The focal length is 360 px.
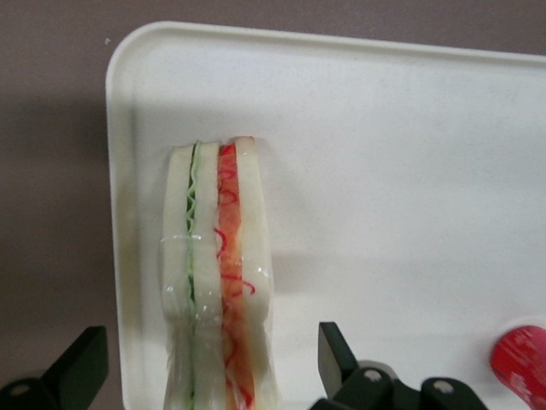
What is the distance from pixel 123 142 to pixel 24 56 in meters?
0.067

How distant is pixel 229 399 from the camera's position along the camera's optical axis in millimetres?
141

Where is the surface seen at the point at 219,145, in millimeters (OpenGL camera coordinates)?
(-30, 33, -203)

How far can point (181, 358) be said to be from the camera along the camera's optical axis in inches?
5.76

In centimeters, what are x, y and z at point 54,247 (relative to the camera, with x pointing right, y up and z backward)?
(-13.5, -2.6, -21.9)

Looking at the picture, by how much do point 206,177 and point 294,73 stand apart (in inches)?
3.16

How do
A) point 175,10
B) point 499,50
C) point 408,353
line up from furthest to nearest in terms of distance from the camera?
point 408,353 > point 499,50 > point 175,10

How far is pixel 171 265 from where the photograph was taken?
154 millimetres

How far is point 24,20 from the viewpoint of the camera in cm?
18.6

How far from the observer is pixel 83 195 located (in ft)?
0.697

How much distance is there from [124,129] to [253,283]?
118 millimetres

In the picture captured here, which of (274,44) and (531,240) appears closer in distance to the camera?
(274,44)

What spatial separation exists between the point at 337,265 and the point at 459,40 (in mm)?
152

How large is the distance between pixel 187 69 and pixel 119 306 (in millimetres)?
151

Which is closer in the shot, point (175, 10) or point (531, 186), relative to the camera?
point (175, 10)

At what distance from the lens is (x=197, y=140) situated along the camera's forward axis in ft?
0.681

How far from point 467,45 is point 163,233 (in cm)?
19.9

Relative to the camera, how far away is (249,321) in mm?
151

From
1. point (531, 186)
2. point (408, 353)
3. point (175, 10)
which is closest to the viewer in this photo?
point (175, 10)

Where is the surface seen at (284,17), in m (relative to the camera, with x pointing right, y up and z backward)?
(0.006, 0.103, -0.196)

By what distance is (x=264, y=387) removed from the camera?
0.148 meters

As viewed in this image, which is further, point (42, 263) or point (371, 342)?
point (371, 342)

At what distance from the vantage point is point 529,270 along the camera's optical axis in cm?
25.1
